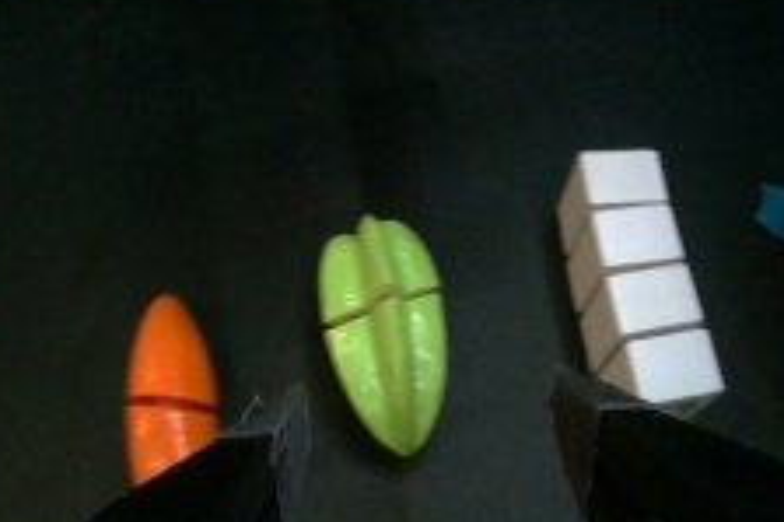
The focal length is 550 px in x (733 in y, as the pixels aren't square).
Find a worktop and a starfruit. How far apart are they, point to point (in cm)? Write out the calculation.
Worktop: at (481, 33), depth ≈ 31.5 cm
Starfruit: at (383, 338), depth ≈ 21.5 cm
Difference in the image plane ≈ 14.1 cm
Depth difference = 31.5 - 21.5 = 10.0 cm
Straight-line distance = sqrt(difference in the image plane^2 + depth difference^2) = sqrt(14.1^2 + 10.0^2) = 17.3 cm
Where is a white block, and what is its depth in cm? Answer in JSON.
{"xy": [642, 278], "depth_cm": 22.8}
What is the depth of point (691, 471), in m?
0.090
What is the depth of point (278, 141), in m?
0.286
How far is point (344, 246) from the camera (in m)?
0.232
